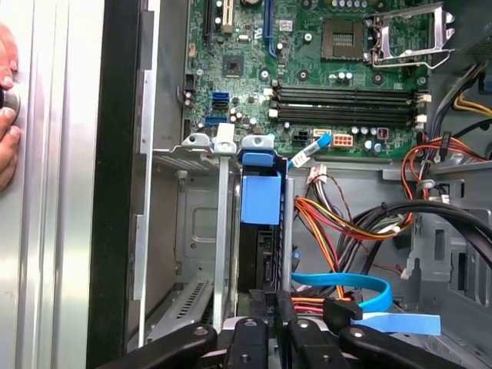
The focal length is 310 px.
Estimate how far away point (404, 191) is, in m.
0.296
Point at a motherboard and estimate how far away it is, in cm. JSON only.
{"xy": [286, 69], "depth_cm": 30.8}
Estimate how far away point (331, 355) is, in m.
0.086
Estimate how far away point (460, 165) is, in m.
0.245
